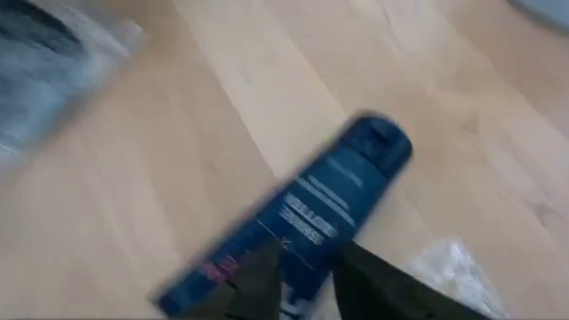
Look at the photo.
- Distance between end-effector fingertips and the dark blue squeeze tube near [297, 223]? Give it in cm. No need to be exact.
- Roughly 1cm.
